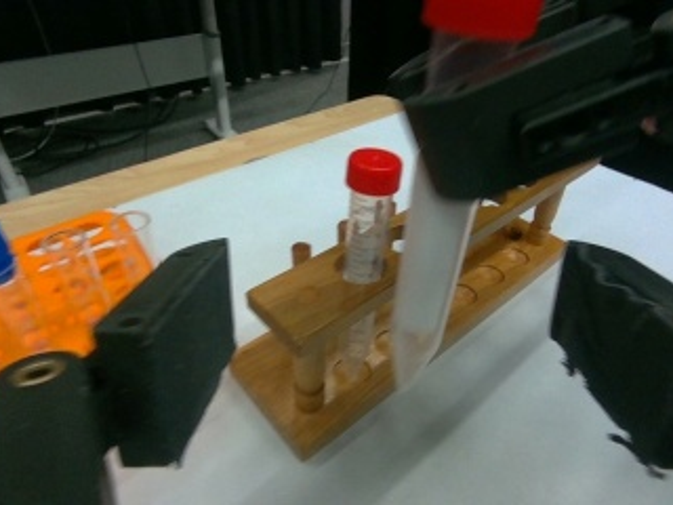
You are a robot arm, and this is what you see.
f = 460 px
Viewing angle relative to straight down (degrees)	51
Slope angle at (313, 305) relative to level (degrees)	0
